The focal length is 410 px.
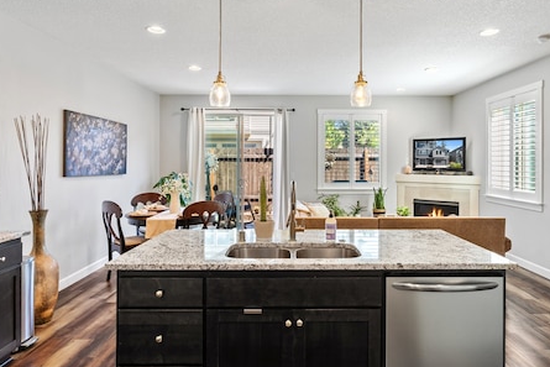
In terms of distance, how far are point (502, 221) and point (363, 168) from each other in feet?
11.6

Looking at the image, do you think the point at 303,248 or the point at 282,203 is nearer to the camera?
the point at 303,248

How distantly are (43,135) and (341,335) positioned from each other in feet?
11.5

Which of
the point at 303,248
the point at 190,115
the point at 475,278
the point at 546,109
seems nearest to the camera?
the point at 475,278

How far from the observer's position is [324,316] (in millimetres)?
1987

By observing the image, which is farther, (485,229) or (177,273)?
(485,229)

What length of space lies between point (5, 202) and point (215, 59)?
2632mm

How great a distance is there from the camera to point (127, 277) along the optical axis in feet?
6.56

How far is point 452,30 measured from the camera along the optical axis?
376 centimetres

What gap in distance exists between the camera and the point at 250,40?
4181mm

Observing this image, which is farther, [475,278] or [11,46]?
[11,46]

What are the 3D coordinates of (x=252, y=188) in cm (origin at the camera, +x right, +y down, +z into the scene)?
(-38, 8, 745)

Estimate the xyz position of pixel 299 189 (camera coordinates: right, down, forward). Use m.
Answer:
(0.45, 0.10, 7.35)

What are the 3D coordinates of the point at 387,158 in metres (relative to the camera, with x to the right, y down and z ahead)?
(2.04, -0.45, 7.37)

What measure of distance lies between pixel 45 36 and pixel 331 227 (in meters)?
3.48

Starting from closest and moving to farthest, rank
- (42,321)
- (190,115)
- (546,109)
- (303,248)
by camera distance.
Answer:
(303,248)
(42,321)
(546,109)
(190,115)

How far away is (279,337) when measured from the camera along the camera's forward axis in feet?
6.55

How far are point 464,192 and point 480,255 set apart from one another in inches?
172

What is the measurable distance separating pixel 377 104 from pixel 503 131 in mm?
2304

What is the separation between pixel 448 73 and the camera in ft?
18.1

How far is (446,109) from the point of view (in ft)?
24.1

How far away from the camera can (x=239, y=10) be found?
133 inches

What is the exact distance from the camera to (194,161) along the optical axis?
23.8ft
